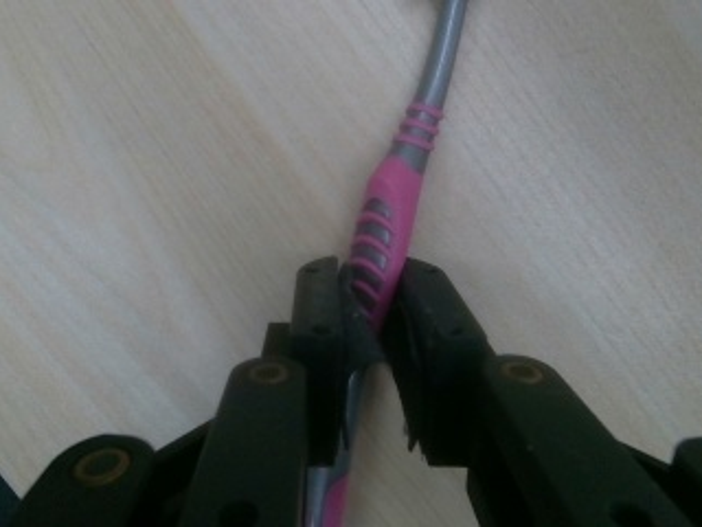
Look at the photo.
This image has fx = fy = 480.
Q: Find the distance between the point at x=635, y=27 and the camera.
A: 0.106 meters
Q: How far is the point at x=529, y=275 from where the picture was taken?
A: 0.114 meters
Q: Estimate the distance between the camera and the point at x=692, y=295.
A: 0.114 meters
Q: So how far away from us is the point at x=621, y=170 in this picture?
A: 0.110 meters
